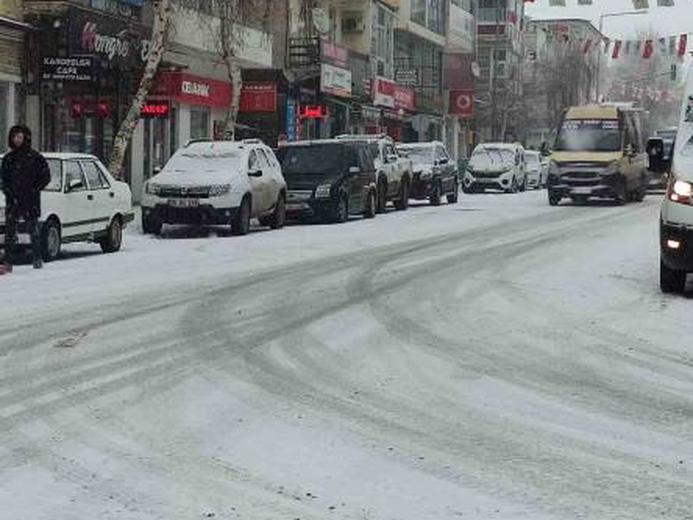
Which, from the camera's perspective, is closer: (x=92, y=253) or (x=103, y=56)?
(x=92, y=253)

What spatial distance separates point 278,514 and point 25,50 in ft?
90.5

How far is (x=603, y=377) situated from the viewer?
9325 mm

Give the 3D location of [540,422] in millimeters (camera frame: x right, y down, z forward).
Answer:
(1049, 877, 7645)

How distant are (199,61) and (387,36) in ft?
83.8

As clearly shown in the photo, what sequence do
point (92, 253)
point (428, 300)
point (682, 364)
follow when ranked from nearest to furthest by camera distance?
point (682, 364), point (428, 300), point (92, 253)

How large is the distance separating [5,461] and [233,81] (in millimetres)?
28781

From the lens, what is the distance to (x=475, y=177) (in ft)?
165

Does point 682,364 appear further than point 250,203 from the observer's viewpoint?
No

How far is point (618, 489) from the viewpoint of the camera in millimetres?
6072

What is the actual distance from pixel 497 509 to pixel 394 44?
216 feet

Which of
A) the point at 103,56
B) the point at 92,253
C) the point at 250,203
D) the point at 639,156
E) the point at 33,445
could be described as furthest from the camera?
the point at 639,156

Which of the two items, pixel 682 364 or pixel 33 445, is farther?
pixel 682 364

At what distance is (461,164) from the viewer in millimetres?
58392

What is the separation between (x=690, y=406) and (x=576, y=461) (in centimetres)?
185

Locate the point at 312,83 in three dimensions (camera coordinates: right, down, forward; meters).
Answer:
(-1.21, -6.33, 50.73)

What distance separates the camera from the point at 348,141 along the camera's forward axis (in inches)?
1206

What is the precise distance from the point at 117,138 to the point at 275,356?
69.8ft

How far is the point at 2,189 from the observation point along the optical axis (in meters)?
19.1

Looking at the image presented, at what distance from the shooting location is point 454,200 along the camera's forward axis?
42.0 m

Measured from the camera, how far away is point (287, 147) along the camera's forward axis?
100 ft

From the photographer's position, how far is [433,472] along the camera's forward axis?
6359 mm

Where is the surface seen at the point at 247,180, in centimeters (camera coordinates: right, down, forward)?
(-181, -145, 2574)
